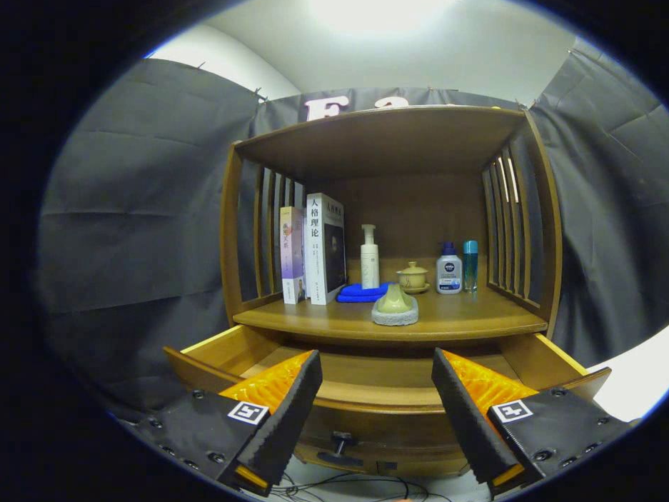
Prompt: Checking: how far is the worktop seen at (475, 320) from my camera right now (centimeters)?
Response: 29.3 cm

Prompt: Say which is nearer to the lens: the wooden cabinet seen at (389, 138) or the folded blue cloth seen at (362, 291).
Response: the wooden cabinet

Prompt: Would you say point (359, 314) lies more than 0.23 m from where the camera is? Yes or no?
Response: yes

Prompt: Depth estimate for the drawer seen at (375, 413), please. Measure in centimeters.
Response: 14.7 cm

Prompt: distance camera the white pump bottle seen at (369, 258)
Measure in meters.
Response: 0.556 m

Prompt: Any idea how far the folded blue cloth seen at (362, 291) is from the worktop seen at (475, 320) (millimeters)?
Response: 257 mm

